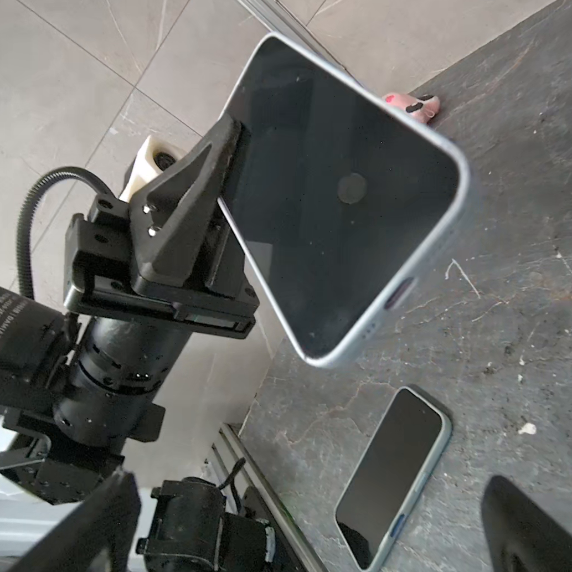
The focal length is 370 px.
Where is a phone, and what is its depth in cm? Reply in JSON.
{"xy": [345, 189], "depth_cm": 11.9}
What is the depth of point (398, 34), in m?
0.68
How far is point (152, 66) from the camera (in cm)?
68.0
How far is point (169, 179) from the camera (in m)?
0.20
